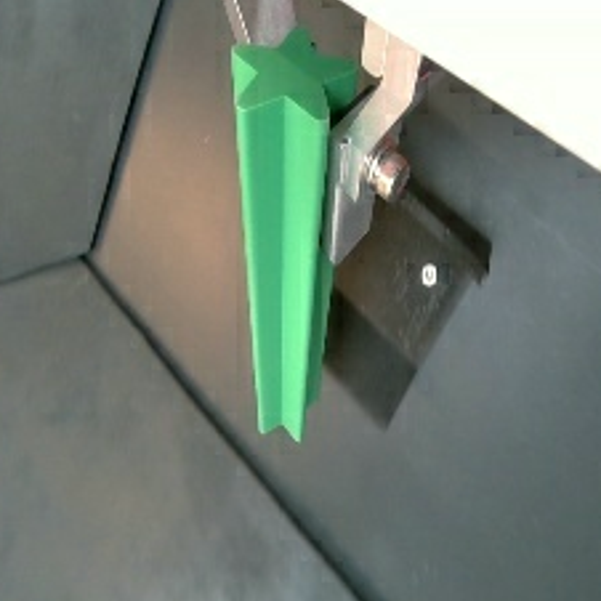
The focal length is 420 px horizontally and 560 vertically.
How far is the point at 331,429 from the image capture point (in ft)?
1.08

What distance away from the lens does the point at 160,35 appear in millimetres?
336

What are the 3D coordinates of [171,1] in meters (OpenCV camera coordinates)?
(-0.104, -0.181, 0.326)

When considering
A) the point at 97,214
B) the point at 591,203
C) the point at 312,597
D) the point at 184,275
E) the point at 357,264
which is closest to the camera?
the point at 591,203

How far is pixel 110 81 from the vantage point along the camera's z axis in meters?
0.34

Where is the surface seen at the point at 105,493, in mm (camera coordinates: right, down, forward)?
(-165, 122, 349)

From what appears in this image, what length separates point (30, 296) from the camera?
40.2cm

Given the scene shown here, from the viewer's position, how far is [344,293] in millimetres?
298

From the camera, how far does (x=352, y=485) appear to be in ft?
1.08

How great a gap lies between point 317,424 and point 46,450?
237 mm

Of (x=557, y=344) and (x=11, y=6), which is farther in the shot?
(x=11, y=6)

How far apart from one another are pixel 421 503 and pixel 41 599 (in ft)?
0.98

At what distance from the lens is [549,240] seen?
24.6 cm

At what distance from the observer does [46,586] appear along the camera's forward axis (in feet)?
1.07

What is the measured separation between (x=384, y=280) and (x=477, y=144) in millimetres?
86

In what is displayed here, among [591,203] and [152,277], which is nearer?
[591,203]

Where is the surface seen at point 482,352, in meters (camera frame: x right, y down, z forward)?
(0.119, 0.025, 0.272)

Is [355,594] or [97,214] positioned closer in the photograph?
[355,594]

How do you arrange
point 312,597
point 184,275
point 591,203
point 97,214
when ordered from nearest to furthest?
point 591,203 < point 312,597 < point 184,275 < point 97,214

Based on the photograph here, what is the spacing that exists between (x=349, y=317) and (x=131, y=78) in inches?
9.41

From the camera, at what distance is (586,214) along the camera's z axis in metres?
0.24

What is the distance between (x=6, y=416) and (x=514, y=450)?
41.2cm

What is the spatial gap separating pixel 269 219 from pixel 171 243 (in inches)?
10.27
